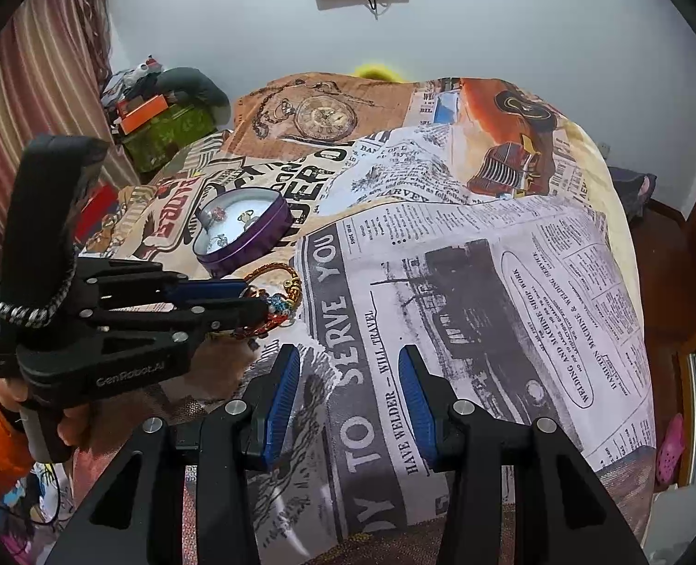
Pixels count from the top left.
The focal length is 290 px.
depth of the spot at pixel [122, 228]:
695 mm.
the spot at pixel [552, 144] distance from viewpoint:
381 mm.
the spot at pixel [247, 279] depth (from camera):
199 mm.
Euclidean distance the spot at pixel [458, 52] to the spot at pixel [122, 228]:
1489 mm.
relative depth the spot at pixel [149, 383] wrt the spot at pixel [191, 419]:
-31 mm.
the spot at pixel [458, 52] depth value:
884 mm.
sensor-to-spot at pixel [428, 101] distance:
571 mm.
